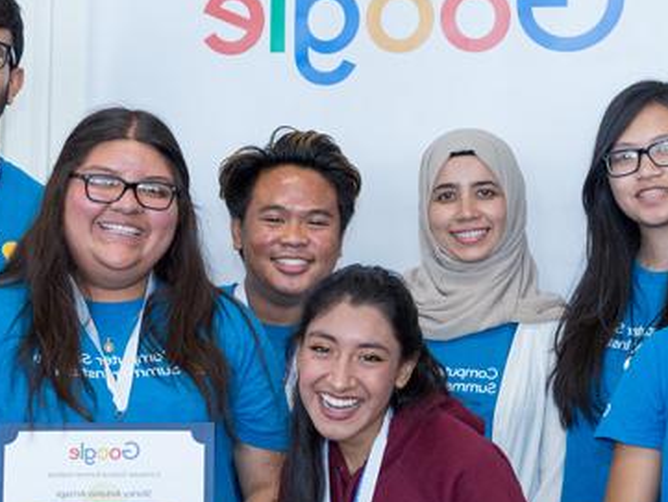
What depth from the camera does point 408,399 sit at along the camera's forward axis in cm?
267

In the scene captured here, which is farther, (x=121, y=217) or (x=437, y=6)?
(x=437, y=6)

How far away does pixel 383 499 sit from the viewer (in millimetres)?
2527

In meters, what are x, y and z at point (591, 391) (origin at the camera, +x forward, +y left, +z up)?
(3.10, -0.55, -0.30)

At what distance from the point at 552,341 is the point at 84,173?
3.83 ft

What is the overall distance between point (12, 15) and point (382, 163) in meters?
1.22

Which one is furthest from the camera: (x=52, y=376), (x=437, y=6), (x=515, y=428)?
(x=437, y=6)

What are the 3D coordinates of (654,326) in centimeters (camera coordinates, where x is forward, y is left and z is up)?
(315, -69, -17)

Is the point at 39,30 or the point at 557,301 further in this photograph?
the point at 39,30

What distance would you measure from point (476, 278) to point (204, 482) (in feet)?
3.69

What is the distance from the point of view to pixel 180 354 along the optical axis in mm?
2622

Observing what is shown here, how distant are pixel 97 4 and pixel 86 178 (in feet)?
6.11

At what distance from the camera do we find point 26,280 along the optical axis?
2.65m

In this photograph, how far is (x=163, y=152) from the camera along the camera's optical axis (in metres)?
2.72

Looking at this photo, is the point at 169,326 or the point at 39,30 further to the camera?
the point at 39,30

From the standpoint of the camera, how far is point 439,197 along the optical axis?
11.4 ft

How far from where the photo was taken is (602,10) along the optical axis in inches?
161

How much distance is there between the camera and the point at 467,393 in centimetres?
327

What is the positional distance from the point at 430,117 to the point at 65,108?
3.54 feet

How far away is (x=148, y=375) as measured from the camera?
2596 millimetres

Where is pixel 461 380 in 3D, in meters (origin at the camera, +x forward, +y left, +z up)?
(3.27, -0.29, -0.29)

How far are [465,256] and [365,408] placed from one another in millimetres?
877

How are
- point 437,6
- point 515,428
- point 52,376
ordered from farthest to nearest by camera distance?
point 437,6 > point 515,428 > point 52,376
